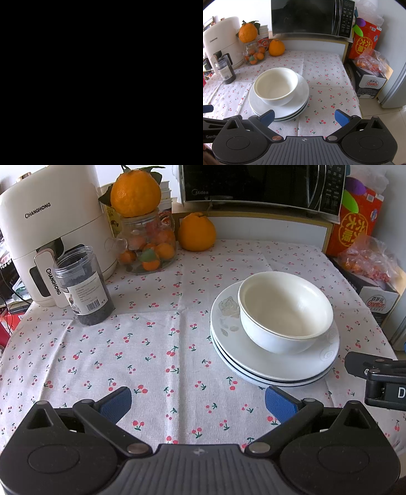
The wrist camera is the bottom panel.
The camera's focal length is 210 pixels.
i need the depth for the black microwave seen at (258, 179)
[cm]

39 centimetres

Please determine how far apart the dark jar seen at (85, 287) and the white air fryer seen at (50, 226) are. [cm]

15 centimetres

Is the camera more than 50 centimetres away from the white bowl seen at (286, 311)? Return a boolean.

False

